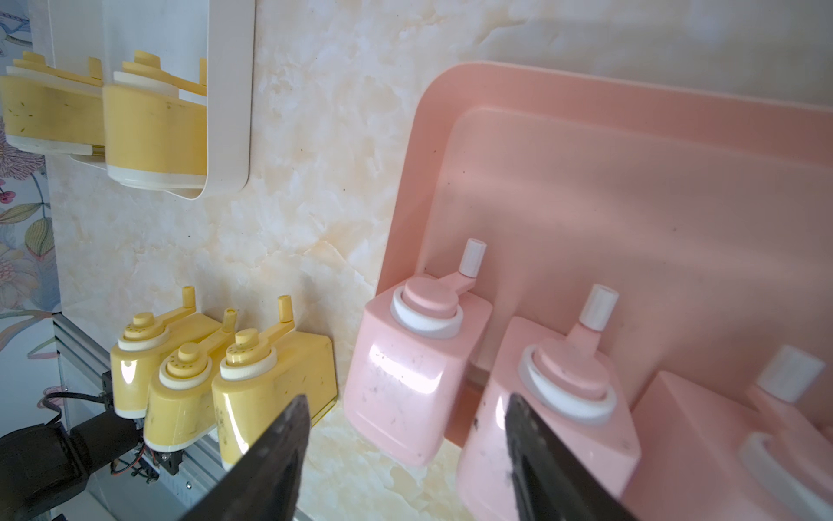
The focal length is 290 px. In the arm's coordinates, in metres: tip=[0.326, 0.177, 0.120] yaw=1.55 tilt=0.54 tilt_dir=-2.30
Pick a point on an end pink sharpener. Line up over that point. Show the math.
End pink sharpener: pixel (423, 322)
Spot straight below the gripper: (438, 371)
Offset right in the picture ~ -0.008 m
Offset up in the picture ~ 0.018 m
Picture right, in the arm's axes = (cos(yaw), sin(yaw)) = (cos(1.55), sin(1.55)) = (0.021, 1.000)
Picture up, in the arm's axes = (-sin(yaw), cos(yaw)) = (-1.000, 0.021)
Move = offset right * picture right + offset up * picture up = -0.008 * (0.021, 1.000) + 0.018 * (-1.000, 0.021) = (-0.018, -0.008) m
Goal = tip + move = (0.326, 0.177) + (-0.018, -0.008) = (0.308, 0.169) m
Length of the move = sqrt((-0.018)**2 + (-0.008)**2) = 0.01970 m
Lined up before moving (within 0.02 m)? 0.01970 < 0.02, so yes
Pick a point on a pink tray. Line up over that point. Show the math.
Pink tray: pixel (664, 194)
Spot straight below the gripper: (438, 371)
Offset right in the picture ~ 0.090 m
Offset up in the picture ~ 0.071 m
Picture right, in the arm's axes = (cos(yaw), sin(yaw)) = (cos(1.55), sin(1.55)) = (0.021, 1.000)
Picture up, in the arm's axes = (-sin(yaw), cos(yaw)) = (-1.000, 0.021)
Move = offset right * picture right + offset up * picture up = 0.090 * (0.021, 1.000) + 0.071 * (-1.000, 0.021) = (-0.069, 0.091) m
Goal = tip + move = (0.326, 0.177) + (-0.069, 0.091) = (0.257, 0.268) m
Length of the move = sqrt((-0.069)**2 + 0.091**2) = 0.114 m
Lined up before moving (within 0.02 m)? 0.114 >= 0.02, so no
